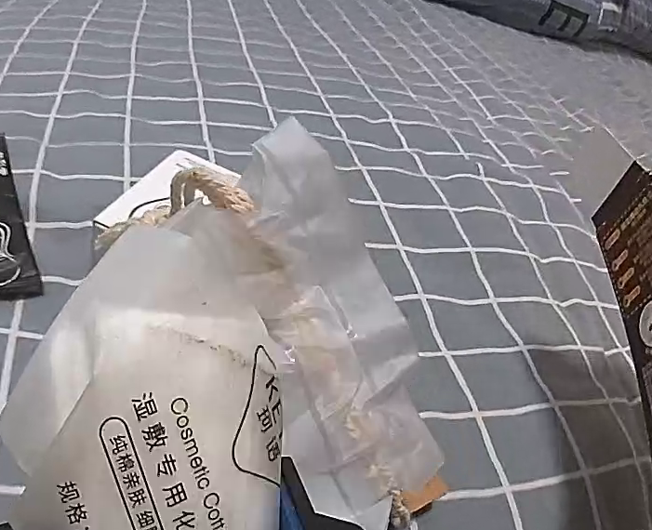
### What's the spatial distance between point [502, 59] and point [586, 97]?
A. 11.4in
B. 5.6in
B. 5.6in

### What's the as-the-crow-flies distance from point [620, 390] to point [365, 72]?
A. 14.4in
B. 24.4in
A. 14.4in

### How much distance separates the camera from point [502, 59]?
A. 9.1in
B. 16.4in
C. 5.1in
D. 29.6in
D. 29.6in

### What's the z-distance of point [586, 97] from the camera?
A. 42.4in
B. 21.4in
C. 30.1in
C. 30.1in

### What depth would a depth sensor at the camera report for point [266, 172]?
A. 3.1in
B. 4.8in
B. 4.8in

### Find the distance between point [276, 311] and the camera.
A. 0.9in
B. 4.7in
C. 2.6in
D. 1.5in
B. 4.7in

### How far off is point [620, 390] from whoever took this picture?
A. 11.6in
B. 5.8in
A. 11.6in

